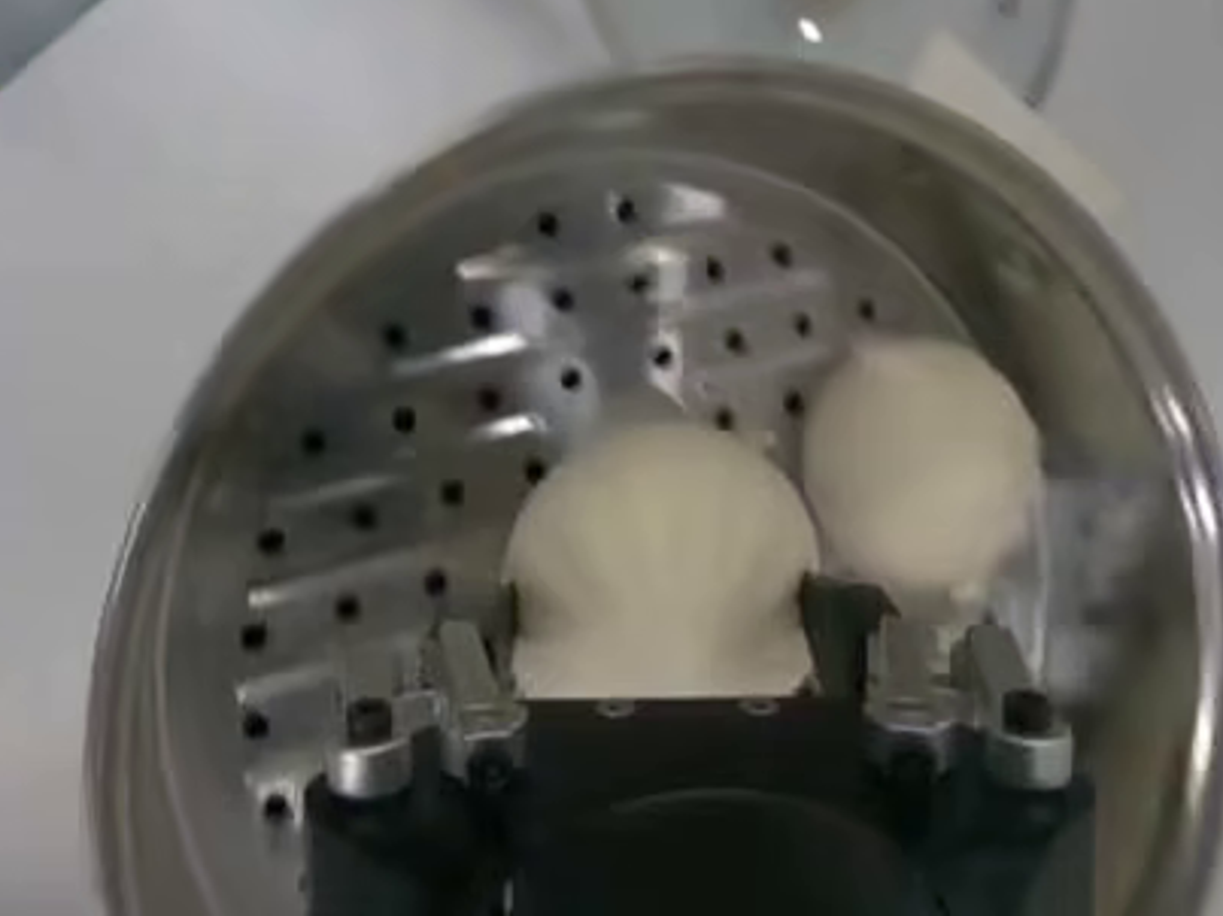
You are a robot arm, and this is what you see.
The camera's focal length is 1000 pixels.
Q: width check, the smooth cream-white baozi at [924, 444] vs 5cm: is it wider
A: yes
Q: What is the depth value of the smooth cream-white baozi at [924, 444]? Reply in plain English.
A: The z-distance from the camera to the smooth cream-white baozi at [924, 444] is 11.1in.
